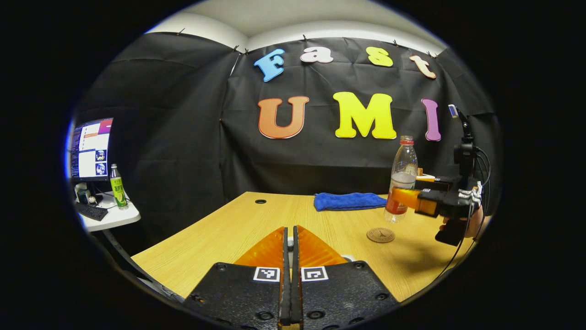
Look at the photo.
Camera-to-blue cloth at (348,201) range? Answer in m. Leave out the unit.
0.569
Camera-to-coaster at (380,235) range? Answer in m. Leave out the unit.
0.320
Camera-to-wooden table at (219,234) range? Answer in m. Leave out the unit.
0.328
Camera-to-spot at (407,162) range? Answer in m. Leave out the unit.
0.216
Camera-to-spot at (333,189) range? Answer in m. Leave out the unit.
0.719
Camera-to-spot at (175,123) range? Answer in m. Leave out the unit.
0.560
From where the camera stands, is the spot at (202,255) or the spot at (393,76) closer?
spot at (202,255)
